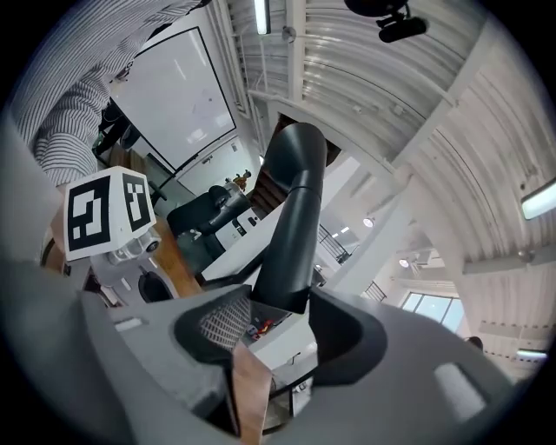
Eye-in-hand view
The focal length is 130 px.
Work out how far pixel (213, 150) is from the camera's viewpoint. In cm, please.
315.8 cm

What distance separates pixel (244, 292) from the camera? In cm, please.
9.7 cm

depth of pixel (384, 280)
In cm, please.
475.6 cm

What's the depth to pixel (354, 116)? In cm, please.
126.4 cm

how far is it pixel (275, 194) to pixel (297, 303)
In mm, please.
2935 mm

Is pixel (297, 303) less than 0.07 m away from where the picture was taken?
no

